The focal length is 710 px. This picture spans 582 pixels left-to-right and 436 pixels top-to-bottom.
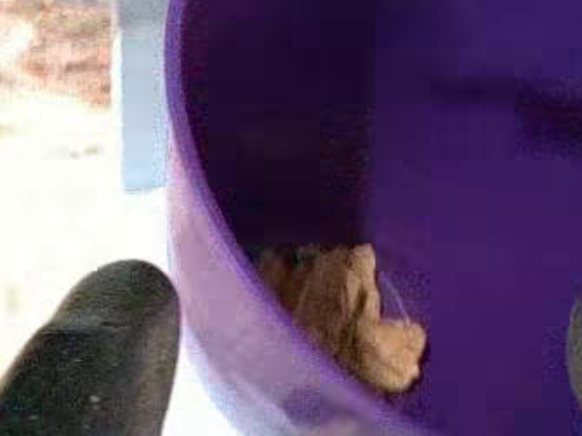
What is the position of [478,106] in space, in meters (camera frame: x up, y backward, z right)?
(0.066, -0.418, 0.111)

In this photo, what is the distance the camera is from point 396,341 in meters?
0.50

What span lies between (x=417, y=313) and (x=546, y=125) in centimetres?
17.4

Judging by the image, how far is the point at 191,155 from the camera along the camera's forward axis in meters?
0.21

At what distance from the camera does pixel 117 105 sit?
19.47 inches

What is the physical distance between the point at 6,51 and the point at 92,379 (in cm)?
87.7

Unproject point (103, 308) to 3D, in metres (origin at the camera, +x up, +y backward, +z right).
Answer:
(-0.011, -0.084, -0.022)

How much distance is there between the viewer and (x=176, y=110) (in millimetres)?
219

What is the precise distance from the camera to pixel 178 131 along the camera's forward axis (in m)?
0.21

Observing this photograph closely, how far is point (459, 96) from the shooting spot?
16.53 inches

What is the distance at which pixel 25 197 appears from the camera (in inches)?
30.56

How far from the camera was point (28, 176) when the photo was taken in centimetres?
78.9

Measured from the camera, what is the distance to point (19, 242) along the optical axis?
2.467ft

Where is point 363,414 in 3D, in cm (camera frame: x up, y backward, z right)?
(-5.6, -19.9, 2.1)
